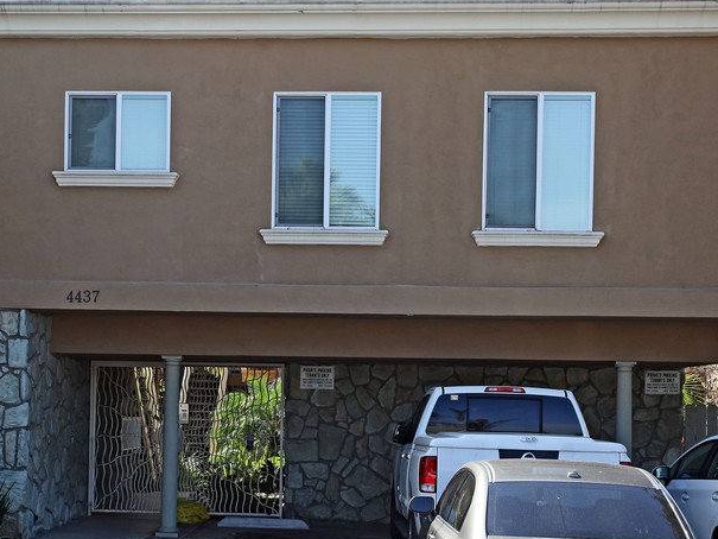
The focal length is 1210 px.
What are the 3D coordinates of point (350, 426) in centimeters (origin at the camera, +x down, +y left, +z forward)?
(229, 12, 1772)

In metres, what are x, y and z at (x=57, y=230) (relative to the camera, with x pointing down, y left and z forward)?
(-0.46, 3.61, 14.33)

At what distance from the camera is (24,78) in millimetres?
14407

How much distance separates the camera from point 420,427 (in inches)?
506

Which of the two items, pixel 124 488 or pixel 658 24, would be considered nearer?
pixel 658 24

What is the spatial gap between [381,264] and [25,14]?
5177 millimetres

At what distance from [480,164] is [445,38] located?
5.04 ft

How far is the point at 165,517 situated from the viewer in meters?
15.4

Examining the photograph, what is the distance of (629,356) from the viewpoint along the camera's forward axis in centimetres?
1504

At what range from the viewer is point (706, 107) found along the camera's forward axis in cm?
1432

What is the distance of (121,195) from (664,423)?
860cm

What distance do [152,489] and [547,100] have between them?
8.69 meters

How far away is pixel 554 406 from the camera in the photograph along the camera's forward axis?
42.7ft

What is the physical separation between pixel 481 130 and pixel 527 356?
9.43 feet

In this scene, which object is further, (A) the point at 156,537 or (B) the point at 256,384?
(B) the point at 256,384

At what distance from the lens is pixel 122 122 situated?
1441cm

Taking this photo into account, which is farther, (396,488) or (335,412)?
(335,412)

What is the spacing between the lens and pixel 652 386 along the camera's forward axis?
1759 centimetres

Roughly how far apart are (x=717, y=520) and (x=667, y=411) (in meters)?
5.64

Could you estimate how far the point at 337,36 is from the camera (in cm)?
1432

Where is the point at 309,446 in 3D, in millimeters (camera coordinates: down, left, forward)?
(2590, 729, 17694)
